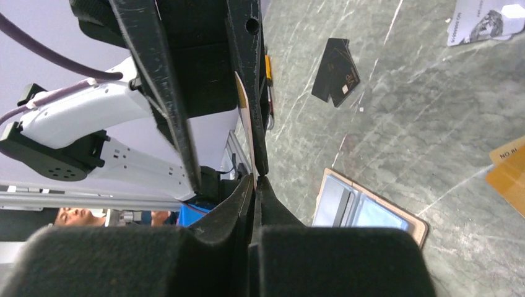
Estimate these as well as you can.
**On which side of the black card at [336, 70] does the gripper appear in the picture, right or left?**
left

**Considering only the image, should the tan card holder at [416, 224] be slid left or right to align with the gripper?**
left

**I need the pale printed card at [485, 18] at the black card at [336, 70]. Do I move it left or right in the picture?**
left

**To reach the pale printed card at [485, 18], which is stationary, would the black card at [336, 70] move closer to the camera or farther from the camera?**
closer

